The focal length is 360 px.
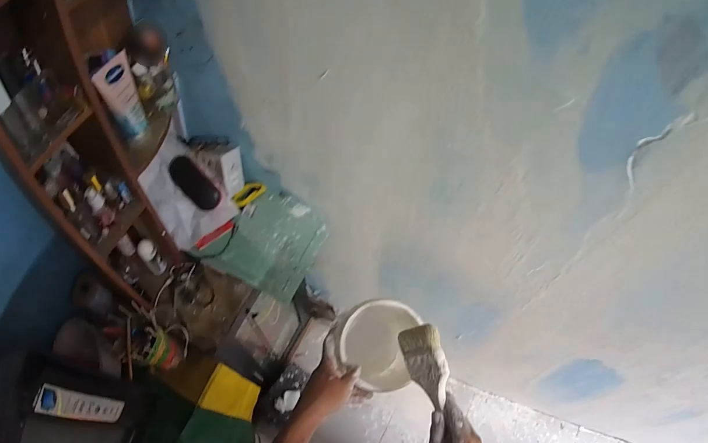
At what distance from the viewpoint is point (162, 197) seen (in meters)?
0.767

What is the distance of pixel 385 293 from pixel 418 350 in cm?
59.5

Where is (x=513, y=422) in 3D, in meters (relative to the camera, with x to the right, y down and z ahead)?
(0.671, 0.834, 1.233)

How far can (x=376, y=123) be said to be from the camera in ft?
1.886

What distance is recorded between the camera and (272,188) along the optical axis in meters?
0.852

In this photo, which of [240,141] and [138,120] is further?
[240,141]

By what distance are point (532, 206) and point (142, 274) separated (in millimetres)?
815

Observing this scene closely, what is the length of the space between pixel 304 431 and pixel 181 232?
1.896 ft

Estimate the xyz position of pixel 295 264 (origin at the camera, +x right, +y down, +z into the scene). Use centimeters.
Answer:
(-13.2, 9.4, 79.4)

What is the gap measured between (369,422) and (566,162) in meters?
1.198

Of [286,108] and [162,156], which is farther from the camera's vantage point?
[162,156]

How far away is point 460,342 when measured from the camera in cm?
106.6

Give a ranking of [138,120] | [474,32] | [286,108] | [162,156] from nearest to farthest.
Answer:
[474,32] < [138,120] < [286,108] < [162,156]

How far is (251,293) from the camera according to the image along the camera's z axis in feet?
2.419

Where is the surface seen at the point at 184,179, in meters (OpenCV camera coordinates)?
(-0.398, -0.110, 0.776)

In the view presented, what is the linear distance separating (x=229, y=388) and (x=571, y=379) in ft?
3.432

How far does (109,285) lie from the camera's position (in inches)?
28.13

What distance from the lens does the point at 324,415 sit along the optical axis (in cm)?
40.6

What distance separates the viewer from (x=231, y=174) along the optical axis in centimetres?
78.6

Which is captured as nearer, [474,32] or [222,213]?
[474,32]

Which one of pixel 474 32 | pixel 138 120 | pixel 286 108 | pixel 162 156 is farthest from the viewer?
pixel 162 156

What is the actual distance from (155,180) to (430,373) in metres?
0.735

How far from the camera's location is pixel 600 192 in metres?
0.455
